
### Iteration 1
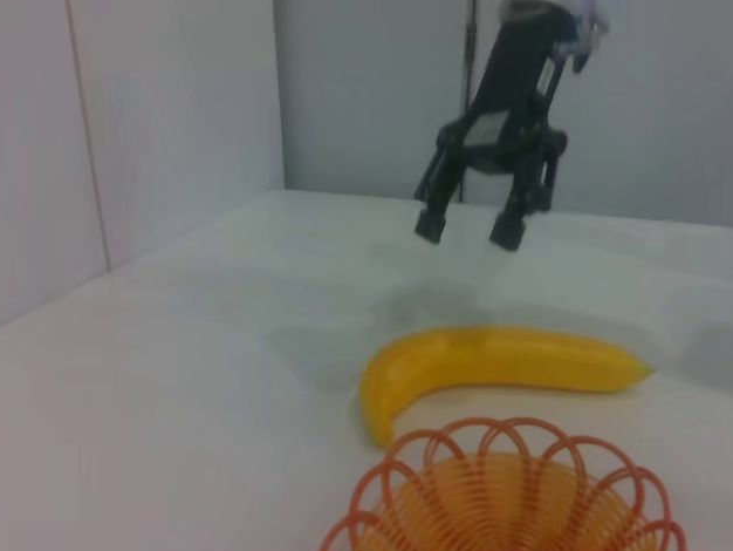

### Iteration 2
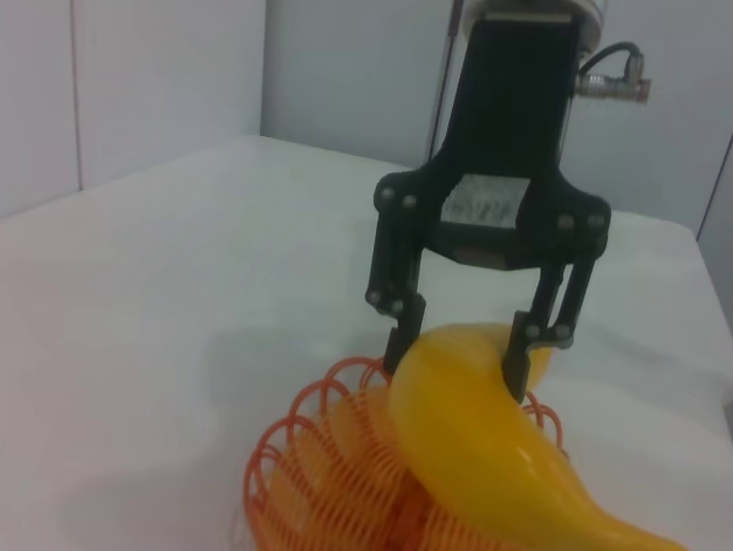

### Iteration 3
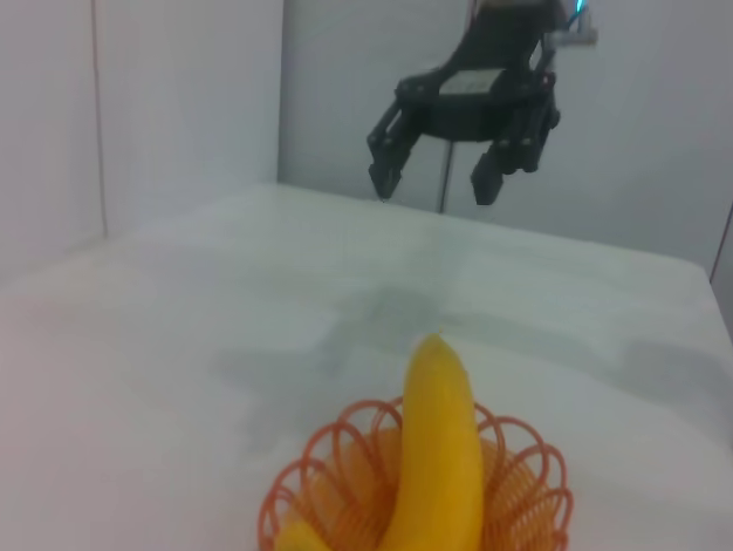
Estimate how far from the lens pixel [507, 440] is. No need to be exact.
47 cm

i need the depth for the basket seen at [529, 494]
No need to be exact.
36 cm

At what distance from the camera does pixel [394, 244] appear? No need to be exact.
83 cm

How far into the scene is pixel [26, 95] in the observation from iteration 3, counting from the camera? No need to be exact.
59 cm

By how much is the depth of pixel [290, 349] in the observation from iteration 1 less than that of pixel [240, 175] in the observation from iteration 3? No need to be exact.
43 cm

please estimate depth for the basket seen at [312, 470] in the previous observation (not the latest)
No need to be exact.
32 cm

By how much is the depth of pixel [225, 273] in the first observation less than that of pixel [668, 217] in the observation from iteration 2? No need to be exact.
27 cm

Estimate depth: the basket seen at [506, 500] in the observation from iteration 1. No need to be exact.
33 cm

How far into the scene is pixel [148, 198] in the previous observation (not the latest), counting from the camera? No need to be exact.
71 cm

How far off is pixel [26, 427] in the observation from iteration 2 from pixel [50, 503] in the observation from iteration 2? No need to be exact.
6 cm

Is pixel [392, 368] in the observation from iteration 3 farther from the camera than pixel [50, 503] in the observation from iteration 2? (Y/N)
Y

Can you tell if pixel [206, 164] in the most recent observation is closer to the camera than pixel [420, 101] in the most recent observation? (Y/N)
N

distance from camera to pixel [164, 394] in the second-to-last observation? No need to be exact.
41 cm

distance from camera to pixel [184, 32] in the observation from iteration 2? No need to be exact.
80 cm

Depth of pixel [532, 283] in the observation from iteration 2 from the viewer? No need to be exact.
64 cm

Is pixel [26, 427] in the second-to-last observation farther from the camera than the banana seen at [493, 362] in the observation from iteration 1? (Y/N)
N

